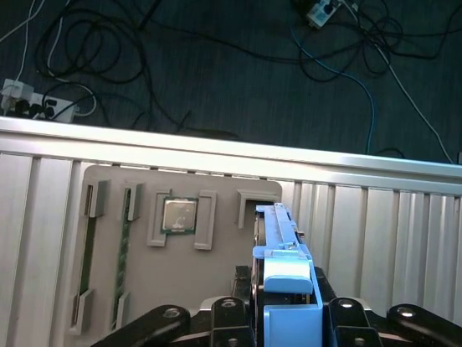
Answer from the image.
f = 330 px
the processor chip how wide
(Unit: inches) Tell me briefly.
Probably around 1.3 inches.
Camera-to-processor chip range? (Unit: inches) Tell me briefly.
13.5 inches or so.
what is distance of the power strip near (325,9) to the camera
(Unit: inches) Answer in a sentence.
It's roughly 49.3 inches from the lens.
